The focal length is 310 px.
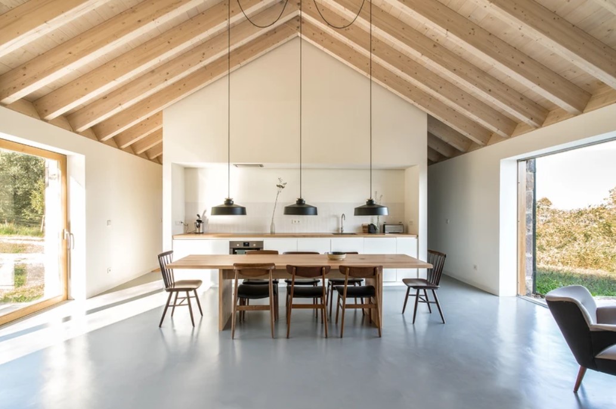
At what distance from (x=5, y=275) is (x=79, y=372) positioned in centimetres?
210

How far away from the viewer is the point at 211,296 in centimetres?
517

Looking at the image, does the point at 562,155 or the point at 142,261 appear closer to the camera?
the point at 562,155

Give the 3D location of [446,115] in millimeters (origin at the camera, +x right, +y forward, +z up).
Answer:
(2412, 5340, 1549)

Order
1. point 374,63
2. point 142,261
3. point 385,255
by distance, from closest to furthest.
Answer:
1. point 385,255
2. point 374,63
3. point 142,261

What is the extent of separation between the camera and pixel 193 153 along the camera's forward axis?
553 cm

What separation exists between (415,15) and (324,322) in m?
3.79

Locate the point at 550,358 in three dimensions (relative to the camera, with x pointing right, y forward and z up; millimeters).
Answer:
(2362, 2980, -1497)

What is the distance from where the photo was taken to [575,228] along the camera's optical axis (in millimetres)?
4355

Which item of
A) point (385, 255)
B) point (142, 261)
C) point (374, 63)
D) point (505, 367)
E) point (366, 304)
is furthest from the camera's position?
point (142, 261)

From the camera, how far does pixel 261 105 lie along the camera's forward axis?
5578 millimetres

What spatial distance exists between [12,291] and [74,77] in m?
2.82

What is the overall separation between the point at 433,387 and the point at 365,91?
15.8 feet

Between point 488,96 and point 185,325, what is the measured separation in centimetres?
507

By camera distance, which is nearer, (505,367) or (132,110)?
(505,367)

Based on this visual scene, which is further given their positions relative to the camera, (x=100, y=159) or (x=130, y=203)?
(x=130, y=203)

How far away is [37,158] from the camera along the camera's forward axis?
4246mm

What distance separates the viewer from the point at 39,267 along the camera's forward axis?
4.29 m

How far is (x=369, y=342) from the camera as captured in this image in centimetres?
332

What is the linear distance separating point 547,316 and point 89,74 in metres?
6.85

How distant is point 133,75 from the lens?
4.17 m

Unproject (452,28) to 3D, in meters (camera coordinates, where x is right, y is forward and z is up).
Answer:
(1.72, 3.64, 2.10)

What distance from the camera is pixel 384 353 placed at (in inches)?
121
